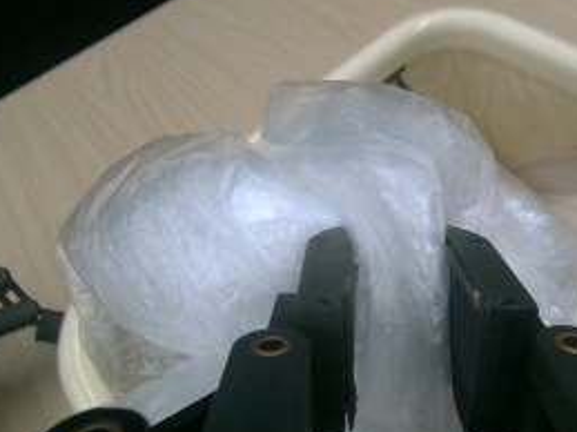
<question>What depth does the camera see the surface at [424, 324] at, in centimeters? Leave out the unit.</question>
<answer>8.8</answer>
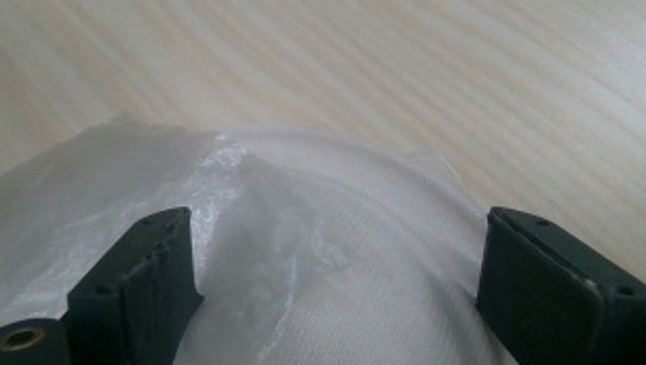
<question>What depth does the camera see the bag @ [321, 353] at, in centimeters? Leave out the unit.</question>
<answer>11.6</answer>
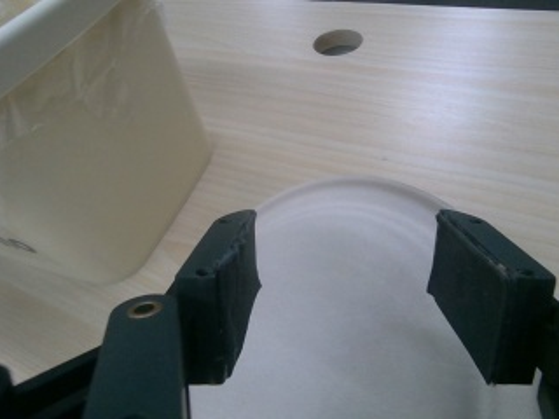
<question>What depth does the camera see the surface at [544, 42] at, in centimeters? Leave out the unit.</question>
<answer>31.1</answer>
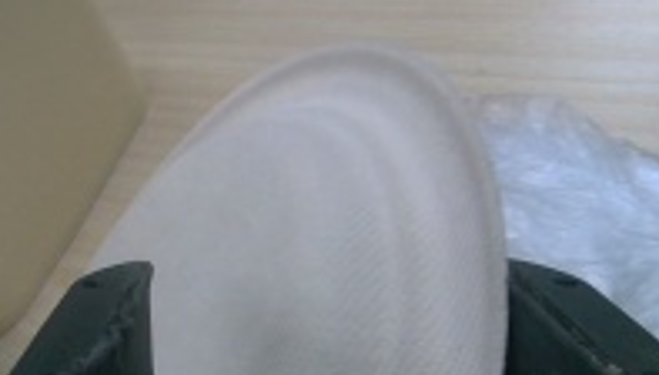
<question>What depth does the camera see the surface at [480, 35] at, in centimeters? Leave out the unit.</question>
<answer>27.6</answer>
